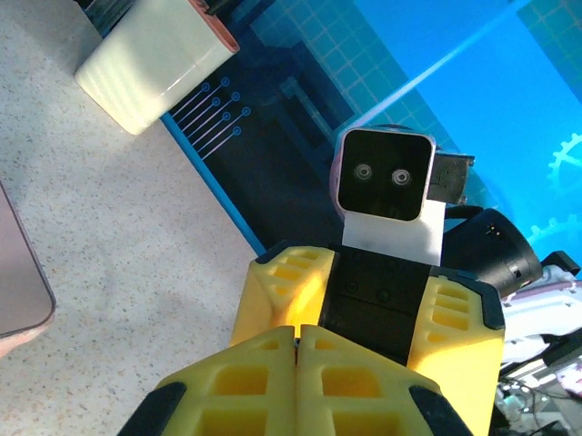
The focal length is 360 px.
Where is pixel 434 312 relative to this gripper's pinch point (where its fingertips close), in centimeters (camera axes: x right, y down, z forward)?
(4.6, -0.3, 2.2)

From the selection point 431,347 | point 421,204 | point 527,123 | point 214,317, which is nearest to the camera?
point 431,347

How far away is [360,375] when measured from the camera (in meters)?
0.070

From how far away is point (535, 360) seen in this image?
1.352ft

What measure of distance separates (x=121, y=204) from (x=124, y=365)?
0.648 feet

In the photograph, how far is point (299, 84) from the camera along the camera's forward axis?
67.3 centimetres

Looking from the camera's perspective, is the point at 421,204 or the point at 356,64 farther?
the point at 356,64

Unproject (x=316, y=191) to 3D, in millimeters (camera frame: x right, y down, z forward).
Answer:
(49, -52, 696)

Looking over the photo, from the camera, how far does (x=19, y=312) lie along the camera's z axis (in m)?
0.171

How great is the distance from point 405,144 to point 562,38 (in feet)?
2.038

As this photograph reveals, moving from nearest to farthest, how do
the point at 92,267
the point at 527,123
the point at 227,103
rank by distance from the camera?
the point at 92,267 < the point at 527,123 < the point at 227,103

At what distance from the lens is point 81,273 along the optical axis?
0.318 metres

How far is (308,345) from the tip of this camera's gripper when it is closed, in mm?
16

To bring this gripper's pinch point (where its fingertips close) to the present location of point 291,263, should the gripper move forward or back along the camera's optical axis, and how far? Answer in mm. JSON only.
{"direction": "forward", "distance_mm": 51}

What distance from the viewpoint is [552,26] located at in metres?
0.571

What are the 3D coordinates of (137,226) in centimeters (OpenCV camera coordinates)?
(-18.4, 1.1, 42.4)

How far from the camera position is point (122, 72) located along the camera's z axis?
49.2cm

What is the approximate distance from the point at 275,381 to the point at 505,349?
409 millimetres

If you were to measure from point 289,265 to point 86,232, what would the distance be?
295mm

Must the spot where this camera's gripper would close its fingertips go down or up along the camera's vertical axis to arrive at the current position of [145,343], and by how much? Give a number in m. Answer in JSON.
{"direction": "down", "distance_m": 0.085}

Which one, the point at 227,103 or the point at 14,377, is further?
the point at 227,103

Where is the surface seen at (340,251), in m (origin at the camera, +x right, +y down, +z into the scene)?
(0.025, 0.017, 0.176)

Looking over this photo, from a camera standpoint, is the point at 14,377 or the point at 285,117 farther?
the point at 285,117

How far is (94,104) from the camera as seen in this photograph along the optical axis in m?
0.504

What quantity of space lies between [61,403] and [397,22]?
699mm

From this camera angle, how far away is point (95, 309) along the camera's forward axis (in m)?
0.308

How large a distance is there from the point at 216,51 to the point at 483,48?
1.472 ft
